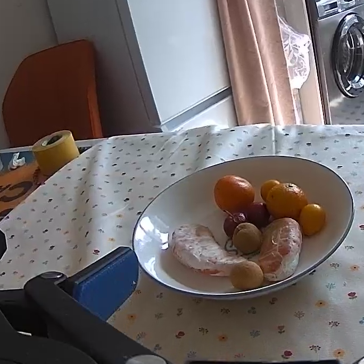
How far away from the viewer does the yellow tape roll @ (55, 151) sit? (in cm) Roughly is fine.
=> That's 67 centimeters.
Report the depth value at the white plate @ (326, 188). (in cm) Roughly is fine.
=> 37 centimeters, roughly.
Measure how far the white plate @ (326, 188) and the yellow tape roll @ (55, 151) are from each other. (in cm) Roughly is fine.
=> Somewhere around 47 centimeters.
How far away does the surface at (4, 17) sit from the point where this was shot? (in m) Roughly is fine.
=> Approximately 1.29 meters.
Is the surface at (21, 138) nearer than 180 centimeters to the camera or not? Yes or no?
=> Yes.
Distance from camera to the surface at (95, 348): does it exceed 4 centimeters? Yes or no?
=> Yes.
